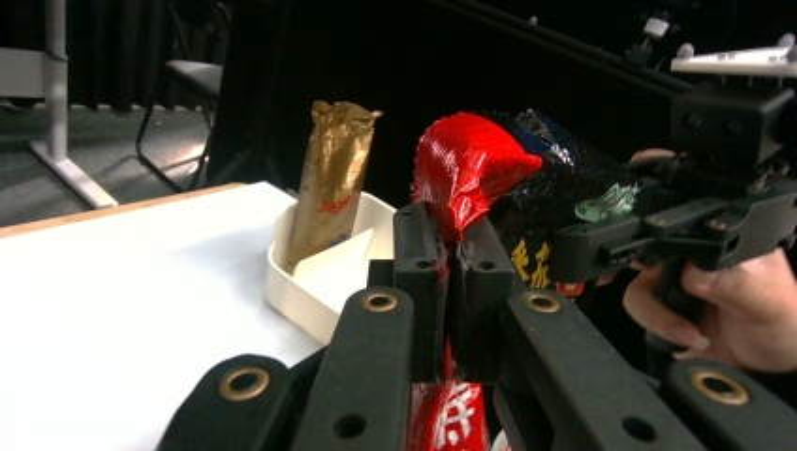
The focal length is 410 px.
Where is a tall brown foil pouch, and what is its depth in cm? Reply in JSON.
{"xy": [339, 145], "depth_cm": 36.9}
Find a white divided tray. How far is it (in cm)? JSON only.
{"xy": [309, 295], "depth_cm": 33.8}
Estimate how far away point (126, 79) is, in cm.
201.1
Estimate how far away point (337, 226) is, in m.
0.39
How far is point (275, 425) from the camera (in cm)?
5.1
